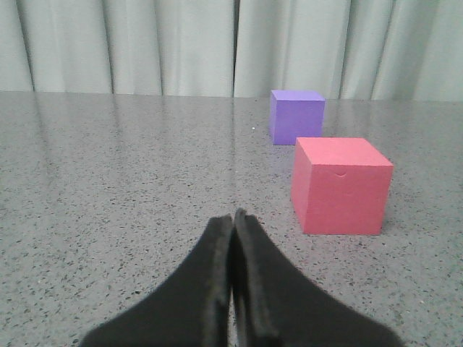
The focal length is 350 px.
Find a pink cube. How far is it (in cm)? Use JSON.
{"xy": [341, 175], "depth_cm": 26.0}
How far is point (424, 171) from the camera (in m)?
0.397
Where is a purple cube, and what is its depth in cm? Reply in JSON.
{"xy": [296, 110], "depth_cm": 44.7}
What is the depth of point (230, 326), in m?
0.200
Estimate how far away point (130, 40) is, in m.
0.665
